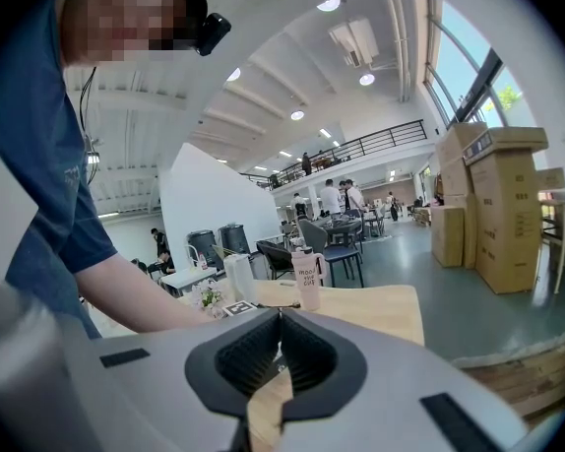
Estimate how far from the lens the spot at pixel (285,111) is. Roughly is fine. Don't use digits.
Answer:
four hundred eighty-seven centimetres
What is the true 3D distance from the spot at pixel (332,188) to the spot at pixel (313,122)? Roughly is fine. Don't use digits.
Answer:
three hundred forty-two centimetres
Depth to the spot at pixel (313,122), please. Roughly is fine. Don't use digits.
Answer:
four hundred ninety-two centimetres
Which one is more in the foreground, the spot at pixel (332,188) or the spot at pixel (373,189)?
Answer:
the spot at pixel (332,188)
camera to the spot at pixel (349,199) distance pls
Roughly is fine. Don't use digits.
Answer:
three hundred thirty-one centimetres
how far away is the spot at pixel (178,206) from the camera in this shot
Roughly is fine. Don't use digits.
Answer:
two hundred sixty-six centimetres
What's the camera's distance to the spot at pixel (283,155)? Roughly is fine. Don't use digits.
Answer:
six hundred seventeen centimetres
